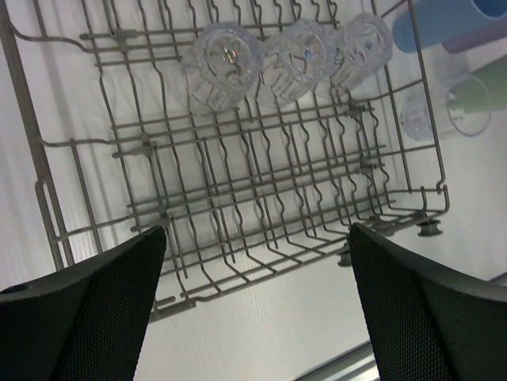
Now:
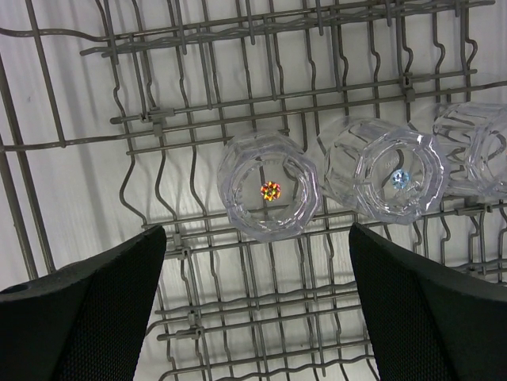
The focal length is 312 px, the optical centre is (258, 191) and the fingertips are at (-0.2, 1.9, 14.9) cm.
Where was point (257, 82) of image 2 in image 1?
[200, 19]
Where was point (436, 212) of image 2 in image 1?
[333, 113]
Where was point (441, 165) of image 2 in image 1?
[330, 44]
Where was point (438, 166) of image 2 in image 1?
[328, 44]
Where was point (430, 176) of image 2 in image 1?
[325, 49]
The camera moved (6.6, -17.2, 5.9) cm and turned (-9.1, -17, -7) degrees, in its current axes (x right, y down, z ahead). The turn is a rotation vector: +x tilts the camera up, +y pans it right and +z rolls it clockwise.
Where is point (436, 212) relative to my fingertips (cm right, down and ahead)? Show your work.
Same point in image 1: (333, 113)
Lens distortion: small
With the camera's turn undone = (333, 113) rotated by (9.1, 17, 7) degrees = (465, 61)
Parallax in y = 61 - 212 = -151 px
Pixels from centre = 61 - 191 = -130 px
Depth = (focal length · move down - pixels from centre · move ahead) / parallax = (312 · (-17.2) - (-130) · 5.9) / (-151) = (-5366.4 - (-767)) / (-151) = -4599.4 / (-151) = 30.5 cm
Right of the camera ≈ 17.7 cm
Down from the camera ≈ 2.1 cm
Offset = (right, down, depth) - fingertips = (17.7, 2.1, 30.5) - (-0.2, 1.9, 14.9) = (17.9, 0.2, 15.6) cm
Would the fingertips close on that exact spot? no
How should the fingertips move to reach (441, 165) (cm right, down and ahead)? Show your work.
Same point in image 1: (330, 44)
Lens distortion: small
With the camera's turn undone = (330, 44) rotated by (9.1, 17, 7) degrees = (479, -31)
Parallax in y = -31 - 165 = -196 px
Pixels from centre = -31 - 191 = -222 px
Depth = (focal length · move down - pixels from centre · move ahead) / parallax = (312 · (-17.2) - (-222) · 5.9) / (-196) = (-5366.4 - (-1309.8)) / (-196) = -4056.6 / (-196) = 20.7 cm
Right of the camera ≈ 12.3 cm
Down from the camera ≈ -1.7 cm
Offset = (right, down, depth) - fingertips = (12.3, -1.7, 20.7) - (-0.2, 1.9, 14.9) = (12.5, -3.6, 5.8) cm
Would the fingertips close on that exact spot? no
